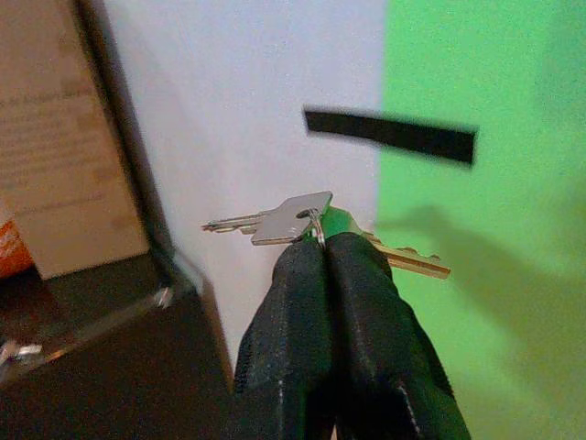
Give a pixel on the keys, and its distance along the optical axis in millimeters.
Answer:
(296,218), 128 millimeters

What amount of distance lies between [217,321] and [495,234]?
0.525m

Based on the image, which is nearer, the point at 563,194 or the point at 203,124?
the point at 563,194

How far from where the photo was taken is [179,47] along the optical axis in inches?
14.08

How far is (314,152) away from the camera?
24.8 centimetres

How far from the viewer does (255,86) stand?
0.905 feet

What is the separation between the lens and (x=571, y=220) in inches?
5.29

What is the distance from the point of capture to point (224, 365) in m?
0.650

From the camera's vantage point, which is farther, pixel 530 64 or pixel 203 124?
pixel 203 124

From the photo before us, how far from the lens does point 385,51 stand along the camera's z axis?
0.573 ft

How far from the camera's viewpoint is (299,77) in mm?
232

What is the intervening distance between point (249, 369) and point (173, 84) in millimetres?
409

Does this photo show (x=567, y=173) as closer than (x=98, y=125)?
Yes

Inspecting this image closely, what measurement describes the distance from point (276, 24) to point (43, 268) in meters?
0.565

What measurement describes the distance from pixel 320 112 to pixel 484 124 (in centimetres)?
10.3

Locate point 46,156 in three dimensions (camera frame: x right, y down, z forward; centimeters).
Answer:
(-34.9, -8.4, 52.1)

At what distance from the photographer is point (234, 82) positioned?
299mm

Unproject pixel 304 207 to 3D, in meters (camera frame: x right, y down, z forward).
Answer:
(0.004, -0.003, 0.142)
